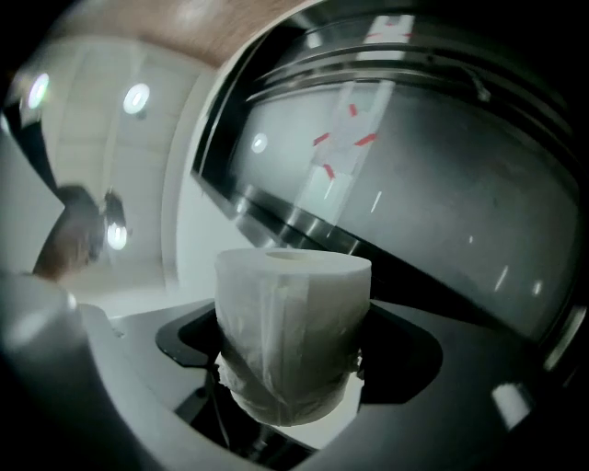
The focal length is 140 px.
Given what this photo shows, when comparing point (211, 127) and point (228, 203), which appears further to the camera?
point (211, 127)

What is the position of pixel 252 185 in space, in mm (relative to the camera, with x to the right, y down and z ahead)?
(-300, -347, 942)

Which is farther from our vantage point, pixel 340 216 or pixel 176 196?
pixel 176 196

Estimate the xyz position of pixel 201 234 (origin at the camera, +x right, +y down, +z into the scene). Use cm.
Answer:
(-91.0, 0.3, 120.6)

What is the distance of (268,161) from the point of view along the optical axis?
2.764 ft

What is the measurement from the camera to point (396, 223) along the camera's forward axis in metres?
0.414

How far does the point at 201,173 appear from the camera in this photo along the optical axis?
116.8 centimetres

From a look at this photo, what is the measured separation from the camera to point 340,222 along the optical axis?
546 millimetres

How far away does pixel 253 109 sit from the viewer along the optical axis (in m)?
1.013

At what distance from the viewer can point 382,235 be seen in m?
0.446

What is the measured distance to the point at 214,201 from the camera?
0.835 metres

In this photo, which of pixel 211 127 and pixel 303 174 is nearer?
pixel 303 174

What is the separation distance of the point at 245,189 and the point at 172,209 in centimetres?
366.7

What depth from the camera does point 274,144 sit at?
805 mm

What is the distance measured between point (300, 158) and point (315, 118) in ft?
0.796

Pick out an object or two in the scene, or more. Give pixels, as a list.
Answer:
- roll (293, 322)

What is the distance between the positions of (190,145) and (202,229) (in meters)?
3.068

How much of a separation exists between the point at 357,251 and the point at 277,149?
74.5 centimetres
